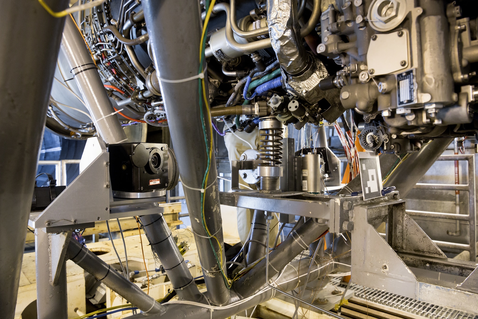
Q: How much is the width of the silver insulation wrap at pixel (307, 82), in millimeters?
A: 115 millimeters
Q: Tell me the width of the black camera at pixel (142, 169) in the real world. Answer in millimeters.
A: 187 millimeters
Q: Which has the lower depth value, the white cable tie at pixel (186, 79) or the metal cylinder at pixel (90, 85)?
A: The white cable tie
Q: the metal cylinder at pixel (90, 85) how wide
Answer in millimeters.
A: 75 millimeters
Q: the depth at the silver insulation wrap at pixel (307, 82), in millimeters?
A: 1036 millimeters
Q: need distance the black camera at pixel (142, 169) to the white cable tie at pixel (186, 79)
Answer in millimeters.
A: 347 millimeters
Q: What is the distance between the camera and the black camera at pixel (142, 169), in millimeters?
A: 1037 millimeters
